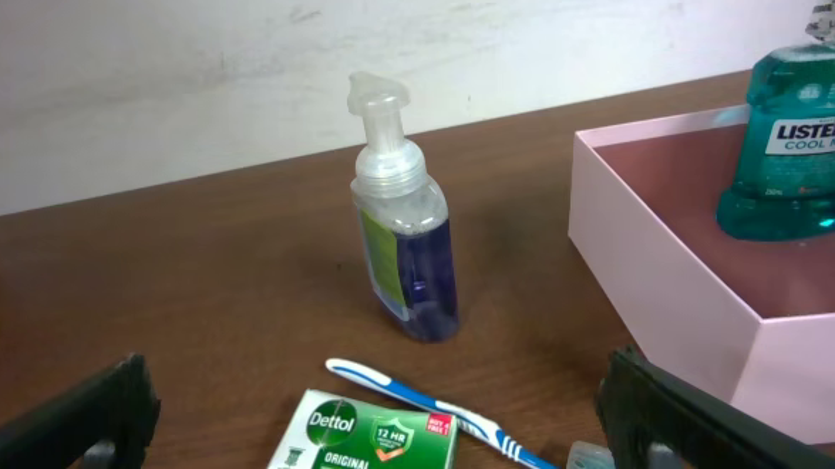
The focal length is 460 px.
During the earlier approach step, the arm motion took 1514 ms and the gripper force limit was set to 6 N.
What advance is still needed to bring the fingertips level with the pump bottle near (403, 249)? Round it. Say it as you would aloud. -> Sixteen centimetres.
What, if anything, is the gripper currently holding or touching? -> Nothing; the gripper is empty.
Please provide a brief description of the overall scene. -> A brown surface against a pale wall holds a clear pump bottle containing purple liquid, a blue and white toothbrush, and a green and white Dettol package. On the right, an open pale pink box contains a teal Listerine bottle. Two dark gripper fingers are visible at the lower left and lower right.
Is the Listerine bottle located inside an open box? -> Yes, it is.
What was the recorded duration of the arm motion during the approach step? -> 1514 ms
